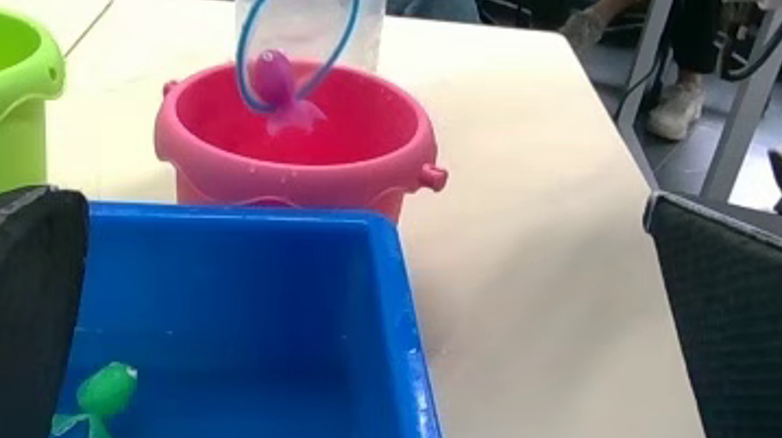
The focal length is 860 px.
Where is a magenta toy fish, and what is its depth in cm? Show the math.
Location: (271, 73)
Endpoints: (255, 61), (300, 130)
Size in the image = √((300 − 255)² + (130 − 61)²) = 82 px
Real size ≈ 3.7 cm
Distance = focal length × real size ÷ size in the image = 860 × 3.7 ÷ 82 = 38.8 cm
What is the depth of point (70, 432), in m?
0.279
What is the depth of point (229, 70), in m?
0.385
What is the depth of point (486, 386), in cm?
35.0
